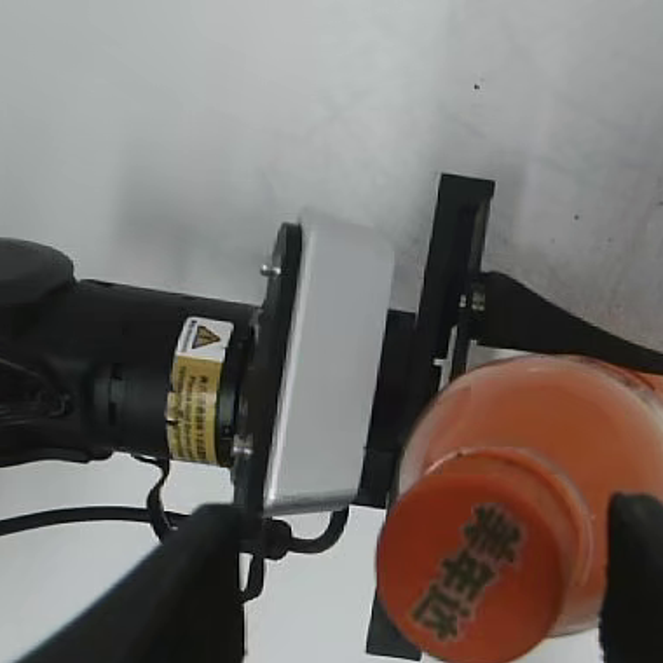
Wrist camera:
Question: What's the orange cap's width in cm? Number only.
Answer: 2.9

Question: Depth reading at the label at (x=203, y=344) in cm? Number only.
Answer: 27.5

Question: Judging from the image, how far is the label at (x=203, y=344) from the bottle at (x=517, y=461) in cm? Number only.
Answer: 16.4

